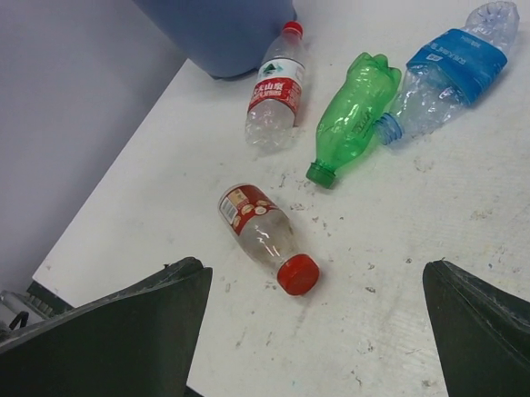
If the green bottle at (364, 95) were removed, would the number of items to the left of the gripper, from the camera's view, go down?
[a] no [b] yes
a
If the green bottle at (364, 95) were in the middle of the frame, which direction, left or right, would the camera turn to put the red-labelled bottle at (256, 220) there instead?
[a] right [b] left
b
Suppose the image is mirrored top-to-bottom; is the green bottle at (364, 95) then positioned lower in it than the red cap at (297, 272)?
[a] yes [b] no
a
